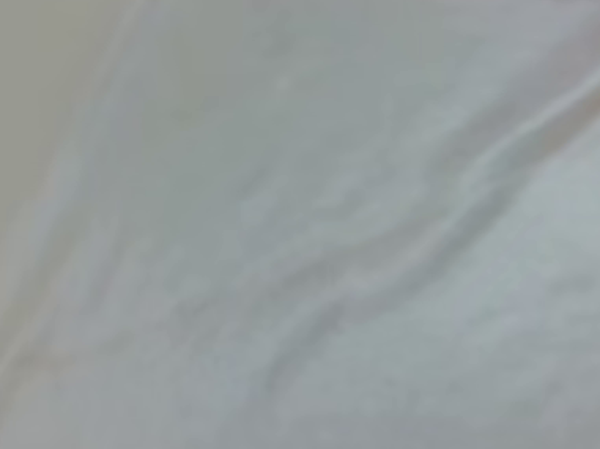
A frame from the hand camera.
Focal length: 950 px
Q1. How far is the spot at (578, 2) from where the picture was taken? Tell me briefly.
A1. That's 15.7 inches.

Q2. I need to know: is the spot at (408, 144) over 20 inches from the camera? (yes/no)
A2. No.

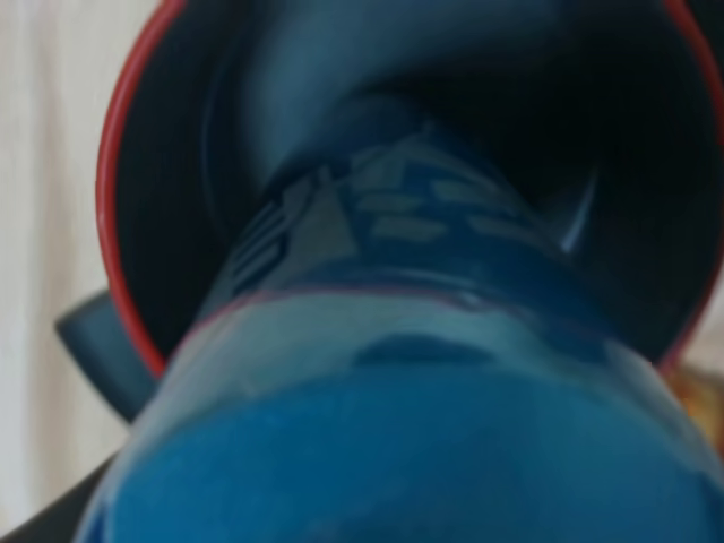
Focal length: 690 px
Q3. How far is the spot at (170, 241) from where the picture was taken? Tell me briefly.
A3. That's 7.4 inches.

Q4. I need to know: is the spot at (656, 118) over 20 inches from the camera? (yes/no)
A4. No.

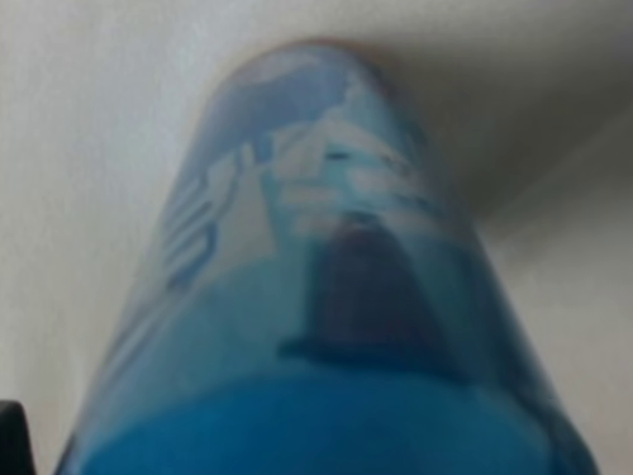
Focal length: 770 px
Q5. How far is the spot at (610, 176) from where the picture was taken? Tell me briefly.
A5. That's 9.2 inches.

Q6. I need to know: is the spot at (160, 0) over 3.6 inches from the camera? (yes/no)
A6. Yes.

